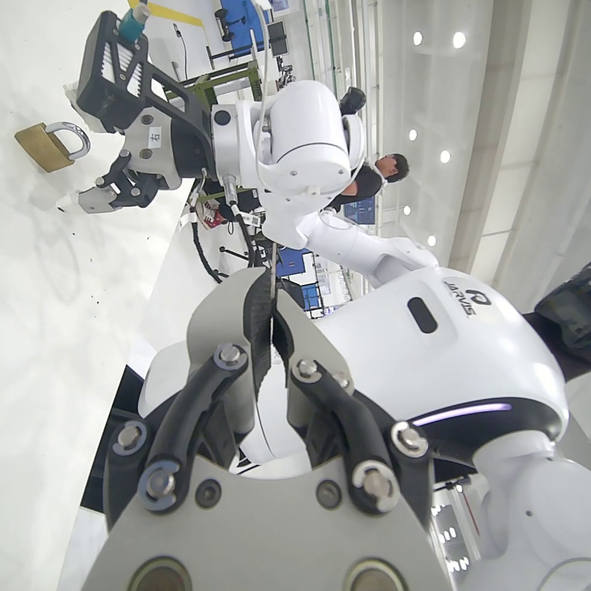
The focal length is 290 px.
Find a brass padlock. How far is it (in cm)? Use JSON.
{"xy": [43, 149], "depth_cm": 26.7}
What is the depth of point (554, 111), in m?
3.271
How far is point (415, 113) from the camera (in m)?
4.576
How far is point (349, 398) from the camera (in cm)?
8.0
